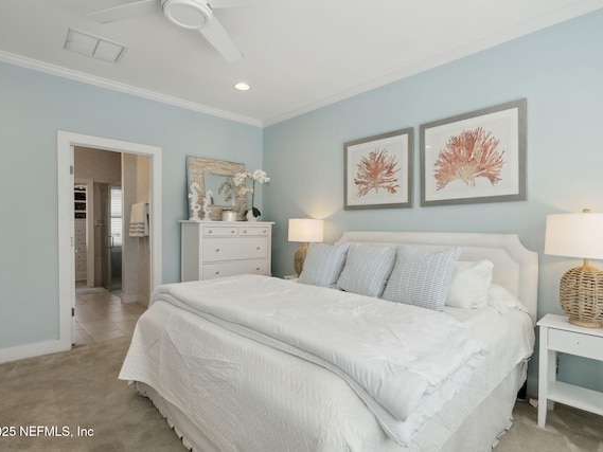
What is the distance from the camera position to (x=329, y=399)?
107cm

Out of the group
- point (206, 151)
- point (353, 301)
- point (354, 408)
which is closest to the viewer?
point (354, 408)

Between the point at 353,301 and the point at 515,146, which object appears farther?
the point at 515,146

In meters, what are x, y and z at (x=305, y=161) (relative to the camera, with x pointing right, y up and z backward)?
(0.06, 0.80, -4.11)

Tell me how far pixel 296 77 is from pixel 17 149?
257 cm

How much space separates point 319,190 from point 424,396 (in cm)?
299

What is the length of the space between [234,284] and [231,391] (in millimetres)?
1147

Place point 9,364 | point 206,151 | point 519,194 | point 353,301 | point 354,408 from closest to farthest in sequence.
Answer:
point 354,408 < point 353,301 < point 519,194 < point 9,364 < point 206,151

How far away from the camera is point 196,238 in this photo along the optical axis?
3.72 m

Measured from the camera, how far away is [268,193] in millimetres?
4700

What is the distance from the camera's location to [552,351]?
6.53ft

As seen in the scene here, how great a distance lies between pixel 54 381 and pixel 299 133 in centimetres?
336

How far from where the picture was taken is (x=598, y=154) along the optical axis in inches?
80.6

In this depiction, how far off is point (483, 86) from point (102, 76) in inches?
138

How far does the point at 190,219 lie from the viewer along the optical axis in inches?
154

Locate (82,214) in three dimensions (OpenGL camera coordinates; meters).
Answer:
(-4.43, 0.24, -6.98)

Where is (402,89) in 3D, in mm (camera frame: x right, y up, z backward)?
(949, 1284, -3097)

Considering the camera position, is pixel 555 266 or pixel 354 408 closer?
pixel 354 408

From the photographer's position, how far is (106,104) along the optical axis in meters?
3.49

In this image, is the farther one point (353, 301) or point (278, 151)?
point (278, 151)

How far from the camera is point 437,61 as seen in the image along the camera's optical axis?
2799 millimetres

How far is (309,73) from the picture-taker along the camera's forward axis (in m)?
3.17

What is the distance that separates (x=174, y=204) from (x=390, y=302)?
2.93 meters
